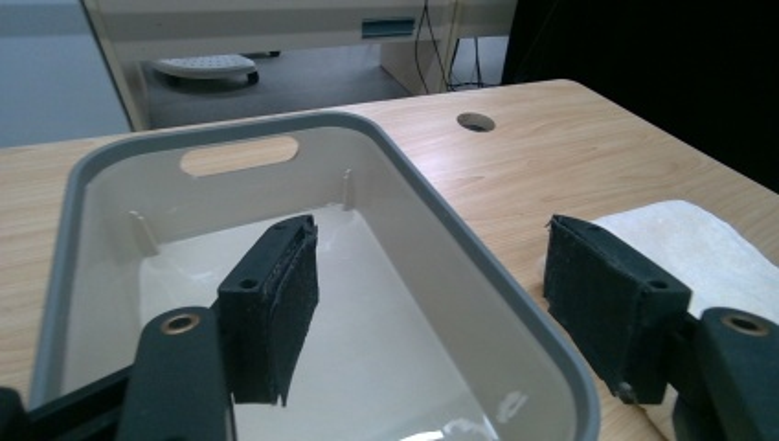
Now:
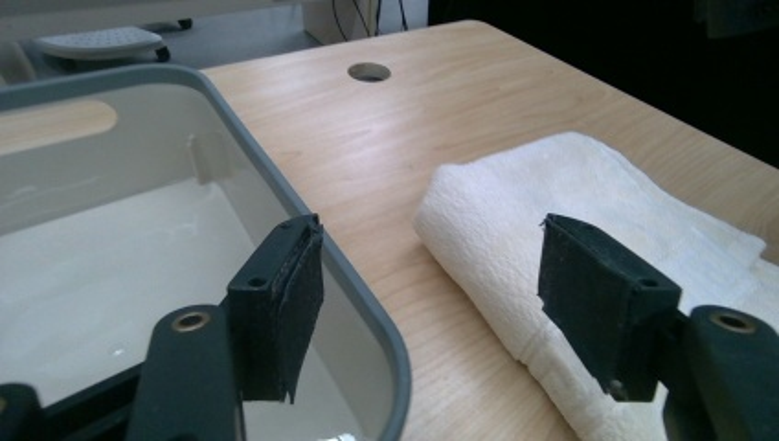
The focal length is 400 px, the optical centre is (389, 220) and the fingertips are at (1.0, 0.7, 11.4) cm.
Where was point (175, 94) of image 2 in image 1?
[347, 136]
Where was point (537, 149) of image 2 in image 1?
[652, 214]
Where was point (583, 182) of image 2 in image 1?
[695, 249]
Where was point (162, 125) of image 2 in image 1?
[327, 159]
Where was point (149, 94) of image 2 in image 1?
[327, 134]
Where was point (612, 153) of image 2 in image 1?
[722, 224]
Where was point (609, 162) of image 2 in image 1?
[719, 232]
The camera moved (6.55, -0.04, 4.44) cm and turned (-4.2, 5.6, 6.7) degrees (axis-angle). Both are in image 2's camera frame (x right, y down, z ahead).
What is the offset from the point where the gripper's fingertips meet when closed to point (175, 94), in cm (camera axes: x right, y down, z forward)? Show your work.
In image 1: (347, 136)
Lens distortion: small
With the camera's turn undone = (347, 136) rotated by (4.2, -5.6, -6.7) degrees = (294, 111)
Disparity in x = 294 - 175 = 119 px
Pixels from centre = 294 - 389 = -95 px
Depth = (focal length * move right - pixels from centre * move ahead) / disparity = (400 * 6.55 - (-95) * 4.44) / 119 = (2620 - (-421.8)) / 119 = 3041.8 / 119 = 25.6 cm
Right of the camera ≈ -13.9 cm
Down from the camera ≈ -8.1 cm
From the fingertips = (right, down, depth) - fingertips = (-13.9, -8.1, 25.6) - (1.0, 0.7, 11.4) = (-14.9, -8.8, 14.2) cm
Between the fingers? no
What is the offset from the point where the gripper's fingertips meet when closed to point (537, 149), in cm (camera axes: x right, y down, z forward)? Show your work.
In image 1: (652, 214)
Lens distortion: small
With the camera's turn undone = (652, 214) rotated by (4.2, -5.6, -6.7) degrees = (597, 159)
Disparity in x = 597 - 537 = 60 px
Pixels from centre = 597 - 389 = 208 px
Depth = (focal length * move right - pixels from centre * move ahead) / disparity = (400 * 6.55 - 208 * 4.44) / 60 = (2620 - 923.52) / 60 = 1696.48 / 60 = 28.3 cm
Right of the camera = (x - centre x) * depth / focal length = (537 - 389) * 28.3 / 400 = 10.5 cm
Down from the camera = (y - centre y) * depth / focal length = (149 - 220) * 28.3 / 400 = -5.0 cm
From the fingertips = (right, down, depth) - fingertips = (10.5, -5.0, 28.3) - (1.0, 0.7, 11.4) = (9.5, -5.7, 16.9) cm
Between the fingers? no
